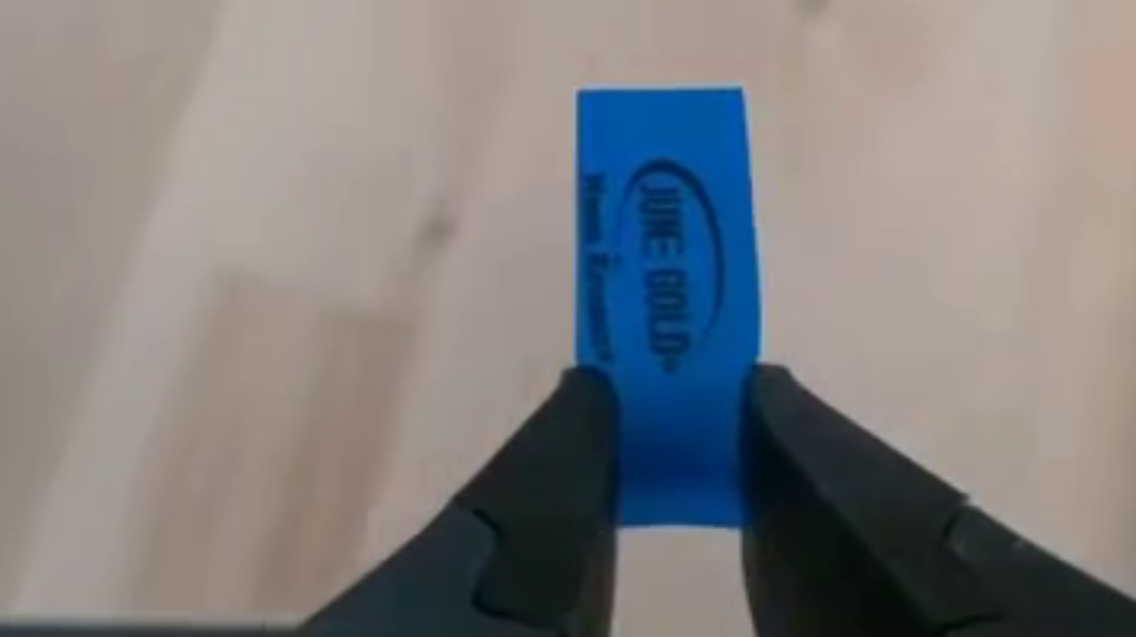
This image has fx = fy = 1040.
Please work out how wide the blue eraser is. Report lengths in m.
Roughly 0.019 metres.
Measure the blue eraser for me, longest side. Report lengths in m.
It's 0.048 metres long.
